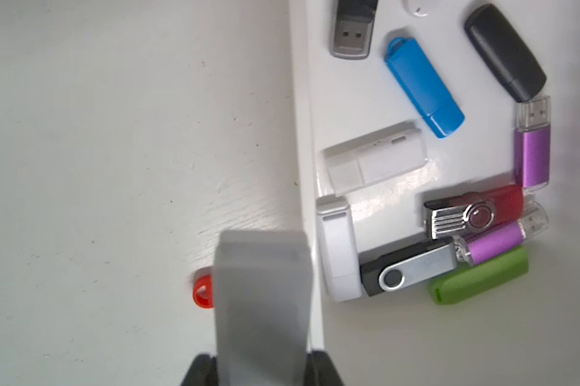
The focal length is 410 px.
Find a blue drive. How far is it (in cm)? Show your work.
Location: (407, 62)
Endpoints: (393, 40), (452, 132)
Apparent size = sqrt((452 - 393)^2 + (132 - 40)^2) = 109 px
Physical size: about 5.5 cm
Depth = focal length * physical size / apparent size = 410 * 5.5 / 109 = 20.7 cm
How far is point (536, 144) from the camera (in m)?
0.223
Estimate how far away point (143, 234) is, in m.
0.225
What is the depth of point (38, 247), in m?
0.222
